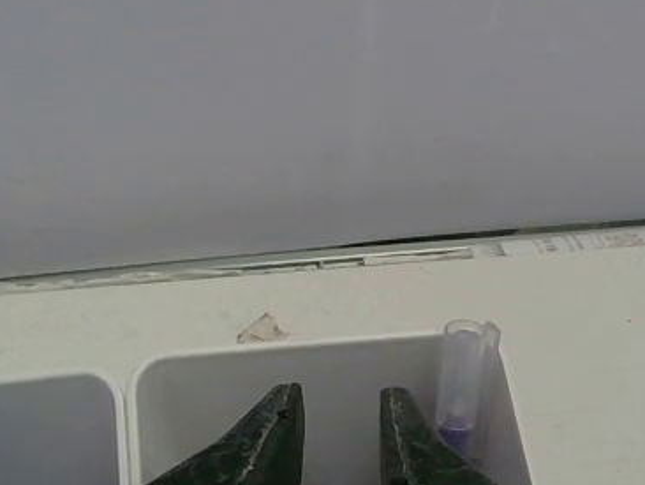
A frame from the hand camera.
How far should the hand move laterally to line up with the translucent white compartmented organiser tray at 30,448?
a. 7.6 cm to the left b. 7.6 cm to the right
a. 7.6 cm to the left

